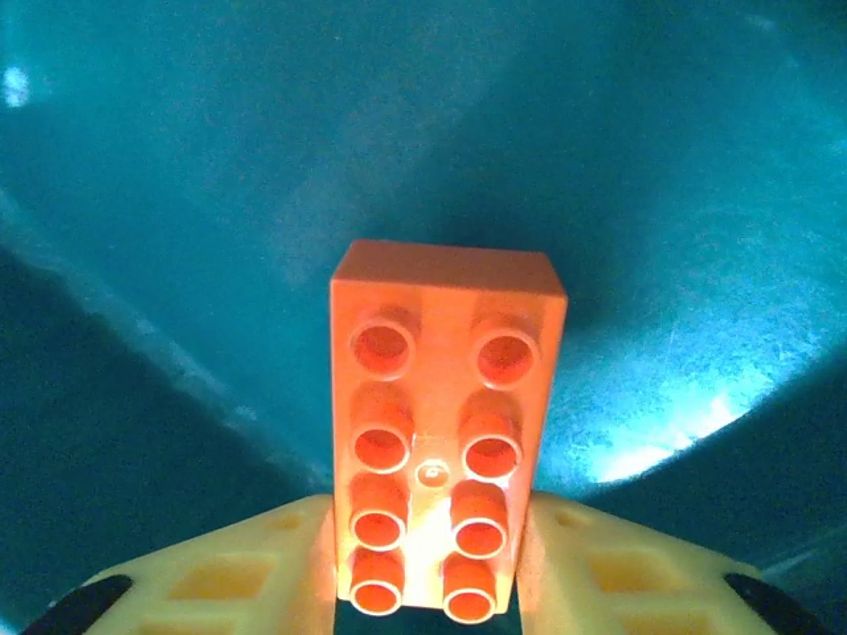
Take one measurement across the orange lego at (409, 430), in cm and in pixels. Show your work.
True size ~ 3.1 cm
Edge pixels: (334, 425), (539, 440)
Size in pixels = sqrt((539 - 334)**2 + (440 - 425)**2) = 206 px
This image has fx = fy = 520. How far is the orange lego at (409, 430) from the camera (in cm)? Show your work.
Depth = focal length * true size / size in pixels = 520 * 3.1 / 206 = 7.8 cm
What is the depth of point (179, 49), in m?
0.100
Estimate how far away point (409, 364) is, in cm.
7.0
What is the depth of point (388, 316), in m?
0.070
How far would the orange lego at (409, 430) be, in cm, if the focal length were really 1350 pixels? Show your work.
Depth = focal length * true size / size in pixels = 1350 * 3.1 / 206 = 20.3 cm
